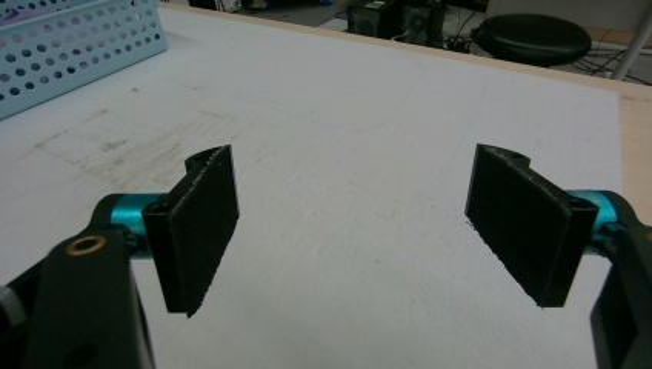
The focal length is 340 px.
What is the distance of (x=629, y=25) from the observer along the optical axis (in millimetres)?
1330

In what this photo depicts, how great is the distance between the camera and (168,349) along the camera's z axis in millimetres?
180

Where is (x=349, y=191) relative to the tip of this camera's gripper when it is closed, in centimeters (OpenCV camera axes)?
(1.0, -0.1, 15.0)

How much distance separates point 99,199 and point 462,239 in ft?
0.91

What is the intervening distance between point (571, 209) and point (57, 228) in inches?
12.08

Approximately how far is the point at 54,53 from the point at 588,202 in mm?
499

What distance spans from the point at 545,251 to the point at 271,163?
23.7cm

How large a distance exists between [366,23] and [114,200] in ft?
5.33

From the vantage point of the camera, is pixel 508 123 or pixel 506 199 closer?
pixel 506 199

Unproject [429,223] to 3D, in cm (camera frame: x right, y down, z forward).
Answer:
(7.4, 2.8, 23.6)

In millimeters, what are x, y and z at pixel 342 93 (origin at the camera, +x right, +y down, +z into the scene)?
(19, -102, 374)

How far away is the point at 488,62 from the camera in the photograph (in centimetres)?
42.1

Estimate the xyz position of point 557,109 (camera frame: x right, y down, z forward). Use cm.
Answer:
(23.4, -7.5, 33.4)

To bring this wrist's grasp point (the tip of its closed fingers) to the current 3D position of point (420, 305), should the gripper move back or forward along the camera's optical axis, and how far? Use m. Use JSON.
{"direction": "forward", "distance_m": 0.081}

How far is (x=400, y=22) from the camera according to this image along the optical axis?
161.8 centimetres

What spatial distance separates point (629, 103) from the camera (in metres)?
0.34

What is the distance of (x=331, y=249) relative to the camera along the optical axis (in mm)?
223

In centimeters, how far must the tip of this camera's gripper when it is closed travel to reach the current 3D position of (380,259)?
11.5

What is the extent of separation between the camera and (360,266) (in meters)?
0.21

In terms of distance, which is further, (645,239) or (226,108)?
(226,108)

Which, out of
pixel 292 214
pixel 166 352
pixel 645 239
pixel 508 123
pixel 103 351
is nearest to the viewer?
pixel 103 351

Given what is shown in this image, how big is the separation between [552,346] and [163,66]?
49.6 cm

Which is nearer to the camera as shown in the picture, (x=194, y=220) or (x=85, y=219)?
(x=194, y=220)

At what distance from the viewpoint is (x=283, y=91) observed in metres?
0.38

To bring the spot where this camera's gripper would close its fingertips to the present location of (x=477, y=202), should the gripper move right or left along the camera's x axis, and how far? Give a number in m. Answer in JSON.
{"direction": "right", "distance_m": 0.040}

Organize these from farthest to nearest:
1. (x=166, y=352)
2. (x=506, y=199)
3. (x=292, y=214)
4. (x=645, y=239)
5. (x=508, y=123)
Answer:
(x=508, y=123) > (x=292, y=214) > (x=166, y=352) > (x=506, y=199) > (x=645, y=239)

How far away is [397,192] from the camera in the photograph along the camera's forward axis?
0.850 feet
